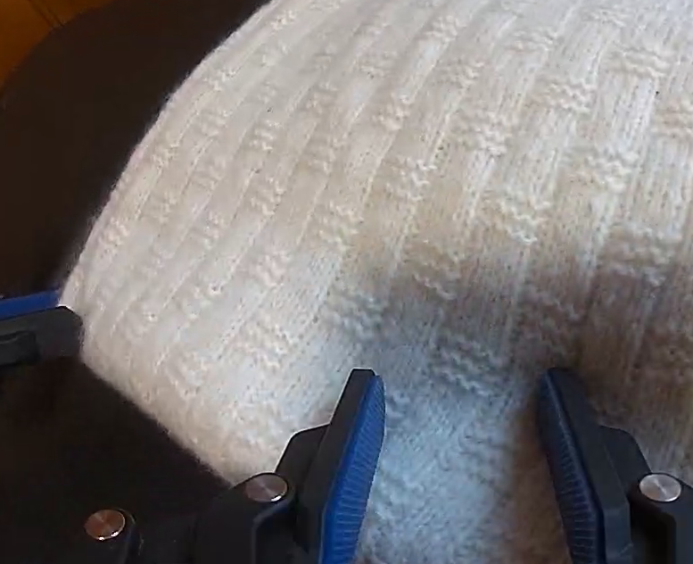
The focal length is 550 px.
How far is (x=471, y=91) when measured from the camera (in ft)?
0.471

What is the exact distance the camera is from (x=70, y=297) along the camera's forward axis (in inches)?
8.10

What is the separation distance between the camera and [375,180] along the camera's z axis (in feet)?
0.480

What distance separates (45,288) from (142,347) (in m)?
0.174

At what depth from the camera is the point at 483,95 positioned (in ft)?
0.463

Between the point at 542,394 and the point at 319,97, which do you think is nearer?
the point at 542,394

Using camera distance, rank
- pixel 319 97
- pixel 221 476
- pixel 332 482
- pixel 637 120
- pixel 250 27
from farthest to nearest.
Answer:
pixel 250 27 > pixel 319 97 > pixel 221 476 > pixel 637 120 > pixel 332 482

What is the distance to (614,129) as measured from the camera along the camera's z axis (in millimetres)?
116

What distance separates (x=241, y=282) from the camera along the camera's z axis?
15.5 centimetres

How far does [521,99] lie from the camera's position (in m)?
0.134

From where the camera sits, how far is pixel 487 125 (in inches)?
5.32

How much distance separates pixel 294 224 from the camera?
154 mm

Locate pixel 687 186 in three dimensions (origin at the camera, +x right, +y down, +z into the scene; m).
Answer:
(0.073, -0.020, 0.100)

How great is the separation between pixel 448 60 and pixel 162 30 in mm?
392

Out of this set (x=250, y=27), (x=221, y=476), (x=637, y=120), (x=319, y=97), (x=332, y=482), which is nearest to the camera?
(x=332, y=482)

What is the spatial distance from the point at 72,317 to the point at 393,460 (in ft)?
0.476

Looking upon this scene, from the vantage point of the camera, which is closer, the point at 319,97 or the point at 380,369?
the point at 380,369

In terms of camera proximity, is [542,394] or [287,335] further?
[287,335]

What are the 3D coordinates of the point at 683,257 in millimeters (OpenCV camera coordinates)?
(67, -4, 95)

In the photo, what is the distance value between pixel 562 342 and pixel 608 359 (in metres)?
0.011

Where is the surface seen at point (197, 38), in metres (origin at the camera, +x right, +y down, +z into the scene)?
(-0.123, -0.182, 0.385)

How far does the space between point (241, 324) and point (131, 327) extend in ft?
0.163

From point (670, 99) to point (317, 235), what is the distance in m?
0.099
